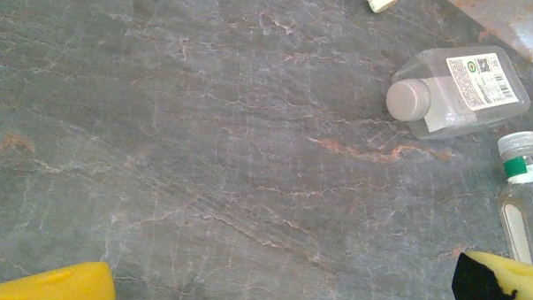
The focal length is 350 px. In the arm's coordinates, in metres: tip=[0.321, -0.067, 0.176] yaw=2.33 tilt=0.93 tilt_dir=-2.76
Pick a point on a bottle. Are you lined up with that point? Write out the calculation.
Bottle: at (453, 92)
Going straight down, the gripper lands at: (179, 280)
Gap right in the image ≈ 0.234 m
Gap up in the image ≈ 0.167 m
Image right, in the arm's axes = (cos(yaw), sin(yaw)) = (cos(2.33), sin(2.33)) = (-0.688, 0.725)
Image up, in the arm's axes = (-sin(yaw), cos(yaw)) = (-0.725, -0.688)
Move = gap right · image right + gap up · image up = 0.234 · (-0.688, 0.725) + 0.167 · (-0.725, -0.688) = (-0.282, 0.055) m
Goal = tip + move = (0.321, -0.067) + (-0.282, 0.055) = (0.039, -0.012) m
Distance to move = √((-0.282)² + 0.055²) = 0.287 m
Lined up (within 0.02 m)? 0.287 ≥ 0.02, so no
